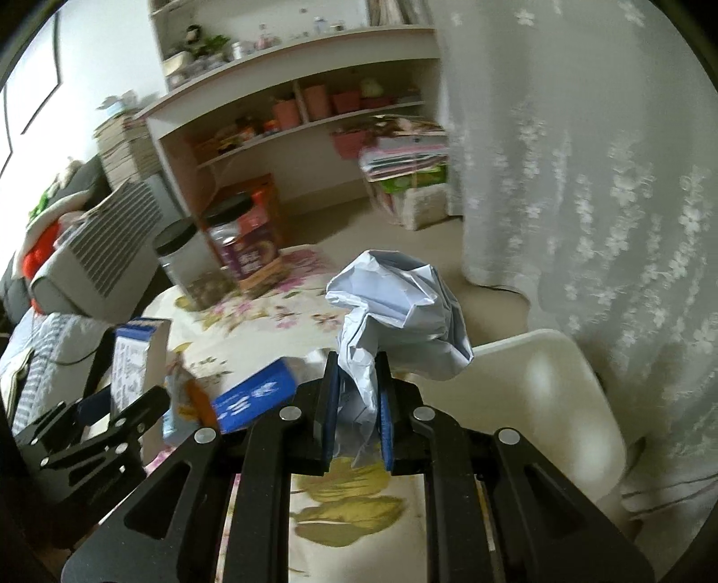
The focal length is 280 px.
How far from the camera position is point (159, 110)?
55.0 cm

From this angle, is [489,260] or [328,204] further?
[328,204]

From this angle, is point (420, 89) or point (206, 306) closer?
point (206, 306)

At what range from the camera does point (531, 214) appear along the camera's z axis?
49.2cm

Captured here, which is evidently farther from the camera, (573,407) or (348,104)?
(348,104)

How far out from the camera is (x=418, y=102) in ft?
3.00

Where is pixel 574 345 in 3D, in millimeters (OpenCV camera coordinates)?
(261, 64, 257)

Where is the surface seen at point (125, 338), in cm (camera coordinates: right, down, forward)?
(-16.4, 3.2, 14.0)

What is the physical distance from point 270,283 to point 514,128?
1.780ft

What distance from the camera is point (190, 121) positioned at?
616mm

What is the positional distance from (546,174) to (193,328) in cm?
72.4

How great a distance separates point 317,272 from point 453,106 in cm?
63.1

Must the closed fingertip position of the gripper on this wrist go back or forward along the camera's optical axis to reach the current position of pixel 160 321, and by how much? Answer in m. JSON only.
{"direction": "forward", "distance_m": 0.020}

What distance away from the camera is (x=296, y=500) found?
21.2 centimetres

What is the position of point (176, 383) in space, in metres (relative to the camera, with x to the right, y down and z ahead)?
(-0.244, 0.121, 0.296)

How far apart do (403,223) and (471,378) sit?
2.618 ft

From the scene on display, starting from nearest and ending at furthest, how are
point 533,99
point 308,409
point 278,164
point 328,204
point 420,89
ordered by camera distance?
1. point 308,409
2. point 533,99
3. point 420,89
4. point 278,164
5. point 328,204

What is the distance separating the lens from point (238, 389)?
285mm

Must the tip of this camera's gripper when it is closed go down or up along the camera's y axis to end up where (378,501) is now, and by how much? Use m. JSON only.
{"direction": "down", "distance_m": 0.155}

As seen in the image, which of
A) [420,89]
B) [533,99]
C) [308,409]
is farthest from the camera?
[420,89]

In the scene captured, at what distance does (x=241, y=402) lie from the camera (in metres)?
0.27

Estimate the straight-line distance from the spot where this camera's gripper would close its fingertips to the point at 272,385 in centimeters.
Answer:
19.2

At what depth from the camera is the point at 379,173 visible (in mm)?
881

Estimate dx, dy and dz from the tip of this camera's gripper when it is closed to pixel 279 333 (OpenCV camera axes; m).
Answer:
(-0.117, 0.023, 0.258)

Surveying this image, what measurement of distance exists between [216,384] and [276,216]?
849mm

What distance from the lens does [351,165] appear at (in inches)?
48.48

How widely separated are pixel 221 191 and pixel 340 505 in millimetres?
1246
